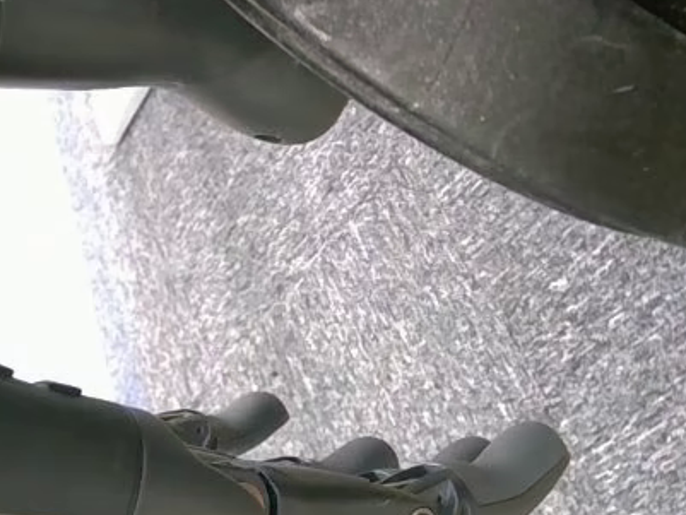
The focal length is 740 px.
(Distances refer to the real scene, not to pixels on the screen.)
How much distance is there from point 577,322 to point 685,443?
16.0cm

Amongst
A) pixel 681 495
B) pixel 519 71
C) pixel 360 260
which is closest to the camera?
pixel 519 71

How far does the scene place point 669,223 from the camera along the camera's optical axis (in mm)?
77

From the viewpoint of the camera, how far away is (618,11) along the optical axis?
6.2 centimetres

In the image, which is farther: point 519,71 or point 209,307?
point 209,307

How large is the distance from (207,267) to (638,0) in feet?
4.04

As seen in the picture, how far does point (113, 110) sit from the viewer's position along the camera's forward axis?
1547mm

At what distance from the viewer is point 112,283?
149.7cm

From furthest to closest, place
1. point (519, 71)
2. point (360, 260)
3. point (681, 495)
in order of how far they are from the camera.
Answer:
1. point (360, 260)
2. point (681, 495)
3. point (519, 71)

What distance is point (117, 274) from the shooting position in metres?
1.49

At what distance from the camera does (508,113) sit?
68 mm

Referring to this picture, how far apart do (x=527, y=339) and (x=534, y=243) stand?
0.355 feet

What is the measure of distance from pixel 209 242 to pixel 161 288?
16.2cm

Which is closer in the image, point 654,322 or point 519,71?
point 519,71

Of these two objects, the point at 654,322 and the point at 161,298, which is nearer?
the point at 654,322

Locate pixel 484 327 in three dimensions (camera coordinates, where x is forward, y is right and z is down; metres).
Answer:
(0.865, 0.168, 0.082)

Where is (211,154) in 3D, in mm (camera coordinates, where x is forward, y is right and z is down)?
(1293, -229, -180)

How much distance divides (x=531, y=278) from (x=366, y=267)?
25.5 centimetres

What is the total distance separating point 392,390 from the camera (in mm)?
956

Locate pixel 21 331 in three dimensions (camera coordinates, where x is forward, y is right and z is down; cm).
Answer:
(168.9, -72.6, 16.6)

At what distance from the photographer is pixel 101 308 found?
4.976 ft

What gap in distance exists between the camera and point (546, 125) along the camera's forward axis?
6.8 cm

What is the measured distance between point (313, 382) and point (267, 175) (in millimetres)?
338
